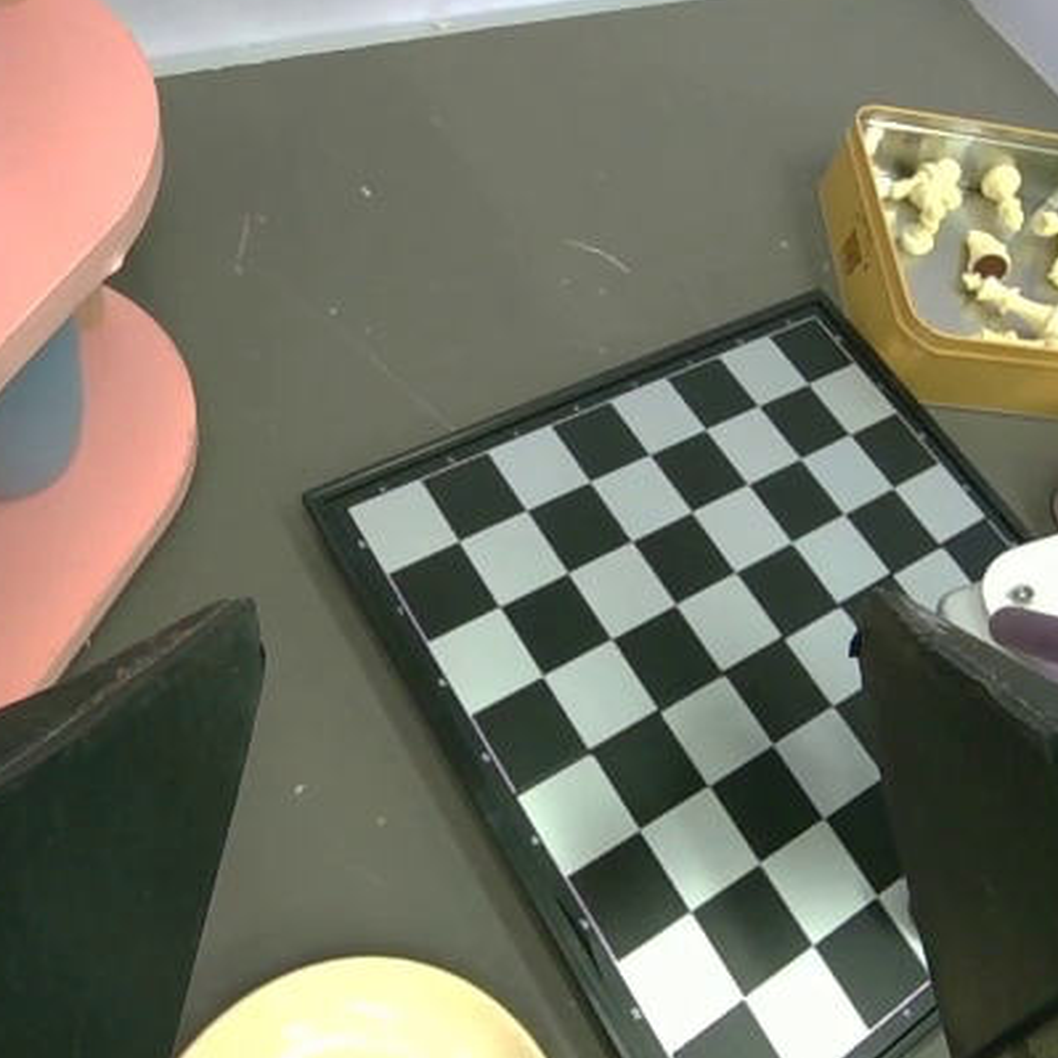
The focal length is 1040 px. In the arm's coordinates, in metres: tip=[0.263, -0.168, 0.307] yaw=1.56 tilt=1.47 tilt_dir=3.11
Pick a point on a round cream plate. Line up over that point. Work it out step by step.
Round cream plate: at (361, 1038)
Going straight down, the gripper lands at: (406, 962)
Offset right in the picture: about -0.013 m
Offset up in the picture: about -0.024 m
Picture right, in the arm's axes = (cos(yaw), sin(yaw)) = (cos(1.56), sin(1.56)) = (0.011, 1.000)
Picture up, in the arm's axes = (-sin(yaw), cos(yaw)) = (-1.000, 0.011)
Move = offset right * picture right + offset up * picture up = -0.013 * (0.011, 1.000) + (-0.024) * (-1.000, 0.011) = (0.024, -0.013) m
New position = tip + move = (0.263, -0.168) + (0.024, -0.013) = (0.287, -0.181) m
Distance to move = sqrt(0.024^2 + (-0.013)^2) = 0.027 m
Already lined up (within 0.02 m)? 0.027 >= 0.02, so no
